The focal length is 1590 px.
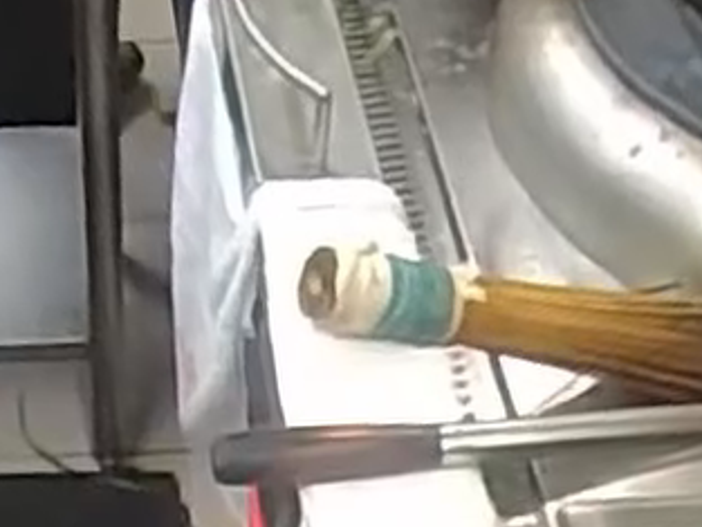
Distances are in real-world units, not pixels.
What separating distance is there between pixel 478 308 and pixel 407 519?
0.142 meters

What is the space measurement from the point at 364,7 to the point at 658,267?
14.60 inches

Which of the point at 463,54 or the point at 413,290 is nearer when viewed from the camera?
the point at 413,290

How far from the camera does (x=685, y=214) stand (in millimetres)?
1058

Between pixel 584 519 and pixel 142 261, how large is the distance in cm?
151.3

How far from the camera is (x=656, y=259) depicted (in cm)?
108.2

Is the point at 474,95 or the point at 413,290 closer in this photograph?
the point at 413,290

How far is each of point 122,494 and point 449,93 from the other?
0.793 metres

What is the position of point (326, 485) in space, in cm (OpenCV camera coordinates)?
(-1.3, 11.8, 84.7)

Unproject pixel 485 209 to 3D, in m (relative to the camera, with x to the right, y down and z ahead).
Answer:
(0.096, -0.039, 1.164)

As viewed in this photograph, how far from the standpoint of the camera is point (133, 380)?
5.951ft

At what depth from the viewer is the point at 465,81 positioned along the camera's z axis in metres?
1.265

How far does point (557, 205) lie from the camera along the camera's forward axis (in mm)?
1164

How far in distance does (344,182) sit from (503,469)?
0.220 metres

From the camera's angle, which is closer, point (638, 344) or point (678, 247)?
point (638, 344)

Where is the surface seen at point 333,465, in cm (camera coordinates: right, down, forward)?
(-1.0, 10.7, 84.6)

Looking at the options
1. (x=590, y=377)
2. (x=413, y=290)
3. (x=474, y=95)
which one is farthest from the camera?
(x=474, y=95)

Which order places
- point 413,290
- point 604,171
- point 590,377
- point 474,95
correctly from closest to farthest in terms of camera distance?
point 413,290
point 590,377
point 604,171
point 474,95

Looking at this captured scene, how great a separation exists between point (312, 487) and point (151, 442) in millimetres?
1020

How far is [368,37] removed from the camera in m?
1.306

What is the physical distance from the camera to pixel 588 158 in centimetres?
113.2

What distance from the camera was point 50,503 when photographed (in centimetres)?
183.9

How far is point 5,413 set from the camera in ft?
6.112
